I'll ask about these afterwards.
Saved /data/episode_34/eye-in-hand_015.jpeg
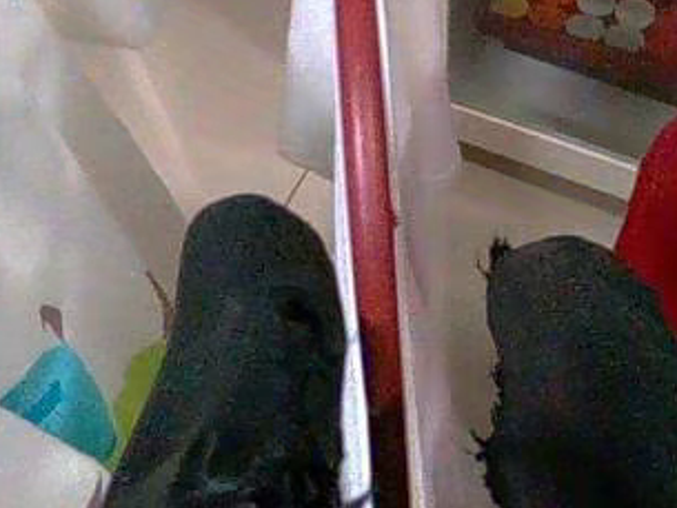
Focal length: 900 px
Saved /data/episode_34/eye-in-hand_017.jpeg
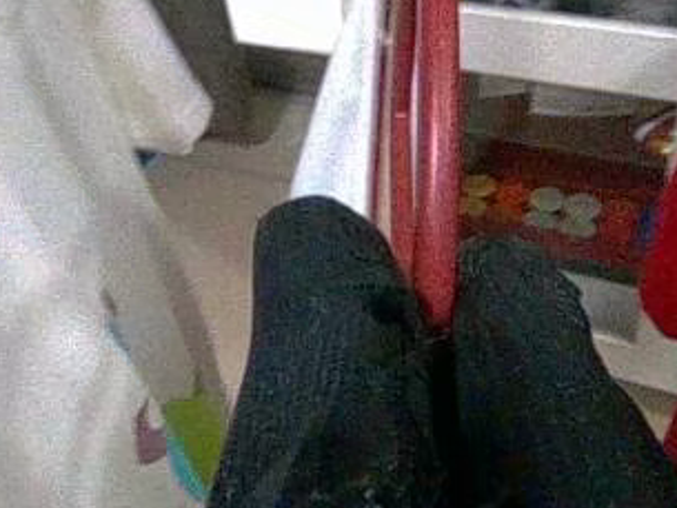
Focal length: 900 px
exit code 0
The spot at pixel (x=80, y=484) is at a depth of 31.1cm.
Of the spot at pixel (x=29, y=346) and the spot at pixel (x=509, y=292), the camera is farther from the spot at pixel (x=29, y=346).
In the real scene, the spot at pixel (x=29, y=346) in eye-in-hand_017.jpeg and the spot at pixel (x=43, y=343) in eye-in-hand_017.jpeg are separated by 0.6cm, point to point.
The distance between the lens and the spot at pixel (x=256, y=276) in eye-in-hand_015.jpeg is 8.0cm.
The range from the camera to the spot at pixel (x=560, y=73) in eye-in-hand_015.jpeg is 100.1cm.
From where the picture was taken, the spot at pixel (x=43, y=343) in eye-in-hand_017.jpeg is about 30.5cm away.
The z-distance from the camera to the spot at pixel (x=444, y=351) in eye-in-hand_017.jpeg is 8.0cm.
